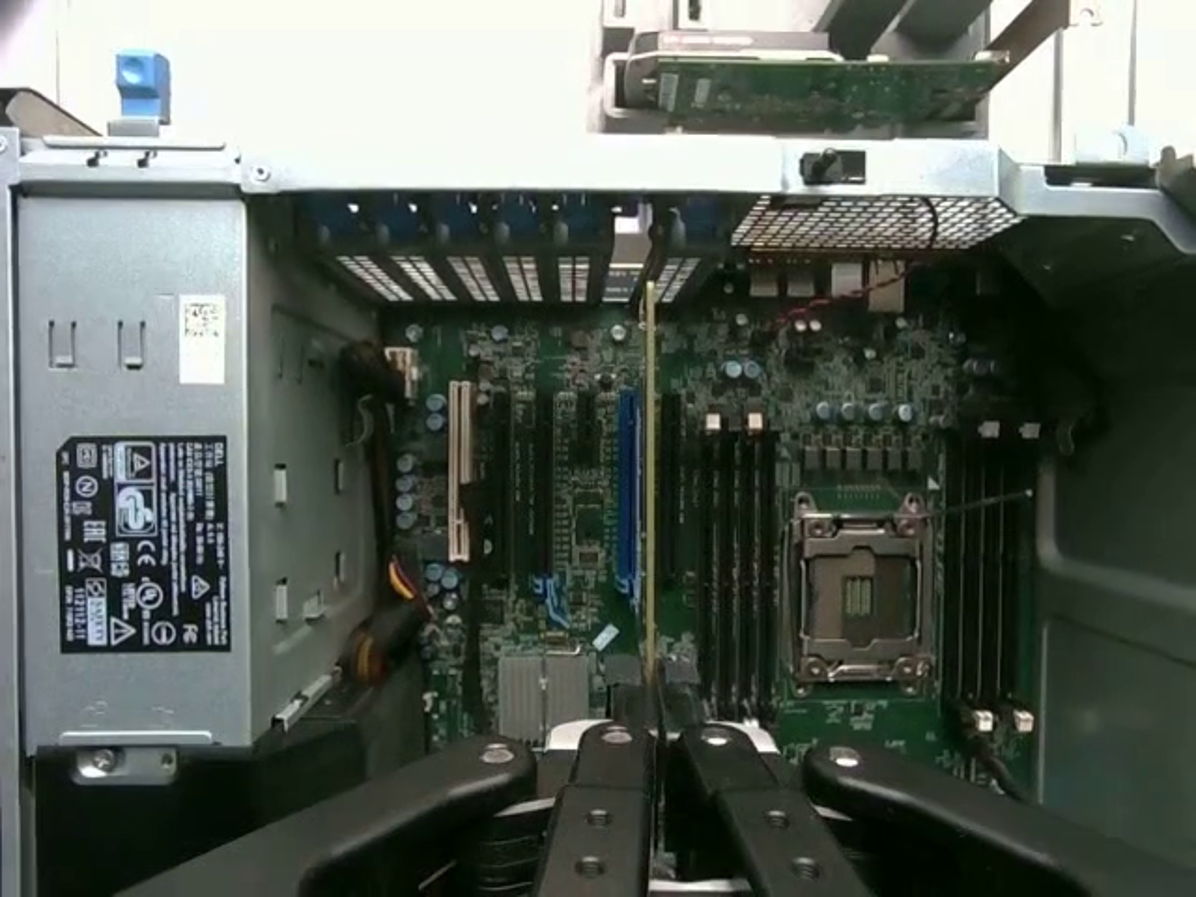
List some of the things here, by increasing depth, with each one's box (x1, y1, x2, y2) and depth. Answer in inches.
blue plastic clip: [116, 50, 172, 125]; 8.5 in
green circuit board: [658, 56, 1009, 133]; 12.9 in
green circuit board: [389, 305, 974, 776]; 14.4 in

